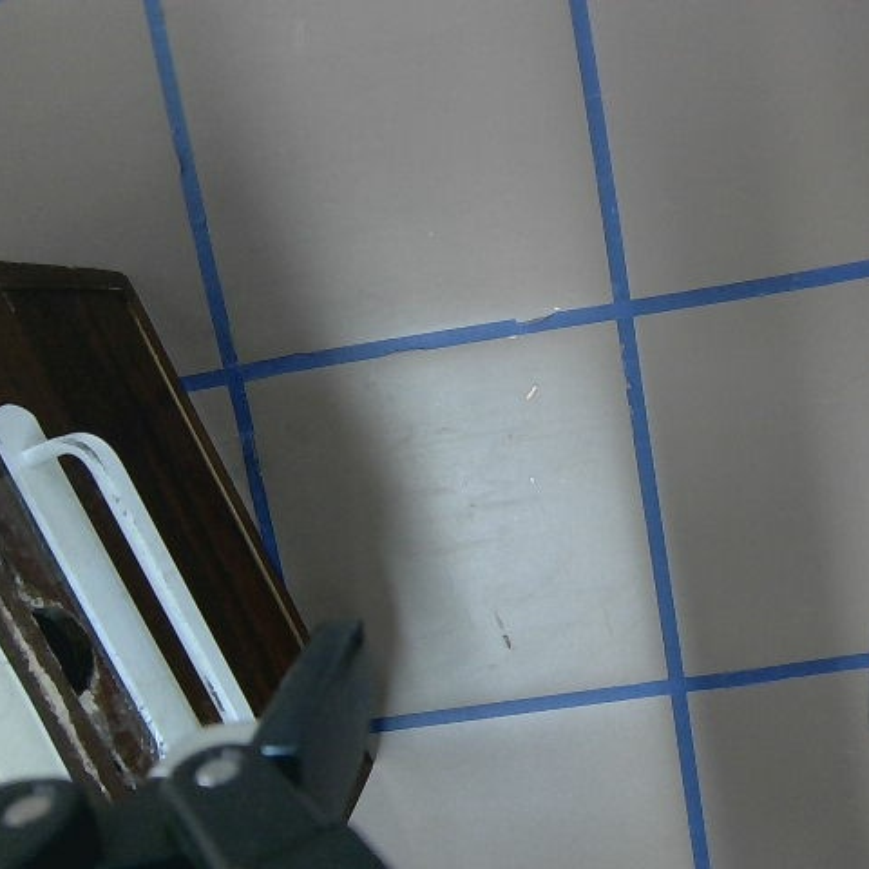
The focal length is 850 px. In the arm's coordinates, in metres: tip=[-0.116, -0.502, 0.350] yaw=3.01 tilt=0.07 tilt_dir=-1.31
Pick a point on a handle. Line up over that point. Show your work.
Handle: at (29, 457)
Going straight down, the gripper lands at: (607, 414)
Gap right in the picture: about -0.240 m
Gap up in the picture: about 0.007 m (measured in the arm's xy plane; from this camera angle, the point appears below the landing spot)
Picture right, in the arm's axes = (cos(yaw), sin(yaw)) = (cos(3.01), sin(3.01)) = (-0.991, 0.131)
Picture up, in the arm's axes = (-sin(yaw), cos(yaw)) = (-0.131, -0.991)
Move = gap right * picture right + gap up * picture up = -0.240 * (-0.991, 0.131) + 0.007 * (-0.131, -0.991) = (0.237, -0.038) m
Goal = tip + move = (-0.116, -0.502) + (0.237, -0.038) = (0.121, -0.540) m
Distance to move = sqrt(0.237^2 + (-0.038)^2) = 0.240 m
Lined up before moving (within 0.02 m)? 0.240 >= 0.02, so no
